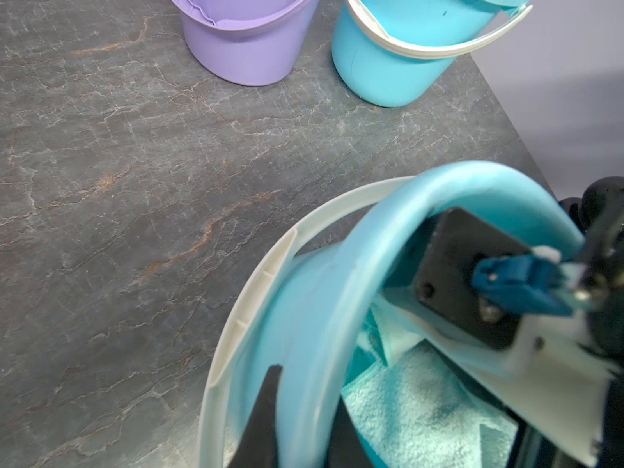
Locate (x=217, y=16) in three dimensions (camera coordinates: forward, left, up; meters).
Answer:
(0.260, 0.097, 0.208)

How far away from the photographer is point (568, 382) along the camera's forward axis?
89 millimetres

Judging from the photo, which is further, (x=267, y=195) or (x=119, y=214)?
(x=267, y=195)

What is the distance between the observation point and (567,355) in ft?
0.297

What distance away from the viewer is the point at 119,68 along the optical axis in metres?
0.299

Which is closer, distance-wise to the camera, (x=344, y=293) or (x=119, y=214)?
(x=344, y=293)

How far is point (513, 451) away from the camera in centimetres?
10.5

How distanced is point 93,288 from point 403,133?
443 millimetres

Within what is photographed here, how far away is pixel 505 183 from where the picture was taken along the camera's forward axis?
10.0 centimetres

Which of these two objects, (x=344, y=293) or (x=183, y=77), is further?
(x=183, y=77)

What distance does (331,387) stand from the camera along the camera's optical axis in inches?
2.47

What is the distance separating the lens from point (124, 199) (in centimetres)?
25.7

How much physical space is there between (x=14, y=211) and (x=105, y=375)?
0.166 metres

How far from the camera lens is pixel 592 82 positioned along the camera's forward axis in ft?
1.570

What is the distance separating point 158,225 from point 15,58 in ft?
0.787

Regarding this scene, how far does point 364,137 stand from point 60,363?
0.416m

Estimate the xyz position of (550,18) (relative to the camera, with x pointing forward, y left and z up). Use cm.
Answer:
(49.4, -42.0, 35.9)
